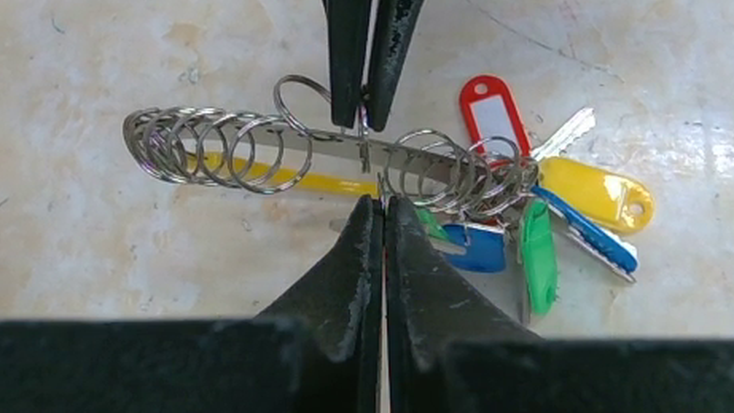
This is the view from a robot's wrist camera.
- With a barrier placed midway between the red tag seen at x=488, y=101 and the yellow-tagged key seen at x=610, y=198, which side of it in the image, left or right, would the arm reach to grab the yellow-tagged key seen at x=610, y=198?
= right
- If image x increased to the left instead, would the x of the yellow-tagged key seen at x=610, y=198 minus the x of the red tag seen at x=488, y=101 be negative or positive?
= negative
